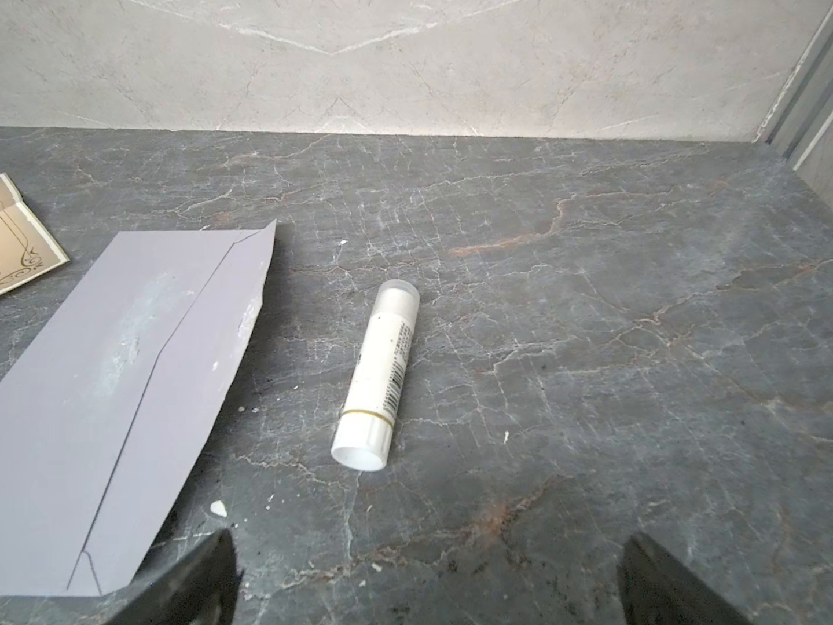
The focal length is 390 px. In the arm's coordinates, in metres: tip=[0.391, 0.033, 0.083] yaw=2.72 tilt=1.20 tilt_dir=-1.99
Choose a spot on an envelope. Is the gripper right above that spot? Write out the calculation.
Envelope: pixel (36, 512)
Going straight down, the gripper lands at: (428, 605)
Gap right in the image ≈ -0.174 m
Gap up in the image ≈ 0.034 m
Image right, in the arm's axes = (cos(yaw), sin(yaw)) = (cos(2.72), sin(2.72)) = (-0.912, 0.409)
Image up, in the arm's axes = (-sin(yaw), cos(yaw)) = (-0.409, -0.912)
Move = gap right × image right + gap up × image up = -0.174 × (-0.912, 0.409) + 0.034 × (-0.409, -0.912) = (0.145, -0.102) m
New position = tip + move = (0.391, 0.033) + (0.145, -0.102) = (0.536, -0.069) m
Length of the move = √(0.145² + (-0.102)²) = 0.177 m
Lined up (within 0.02 m)? 0.177 ≥ 0.02, so no
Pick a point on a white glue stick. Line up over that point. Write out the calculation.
White glue stick: pixel (364, 433)
Going straight down, the gripper lands at: (428, 605)
Gap right in the image ≈ -0.027 m
Gap up in the image ≈ 0.056 m
Image right, in the arm's axes = (cos(yaw), sin(yaw)) = (cos(2.72), sin(2.72)) = (-0.912, 0.409)
Image up, in the arm's axes = (-sin(yaw), cos(yaw)) = (-0.409, -0.912)
Move = gap right × image right + gap up × image up = -0.027 × (-0.912, 0.409) + 0.056 × (-0.409, -0.912) = (0.002, -0.062) m
New position = tip + move = (0.391, 0.033) + (0.002, -0.062) = (0.393, -0.029) m
Length of the move = √(0.002² + (-0.062)²) = 0.062 m
Lined up before the move (within 0.02 m)? 0.062 ≥ 0.02, so no
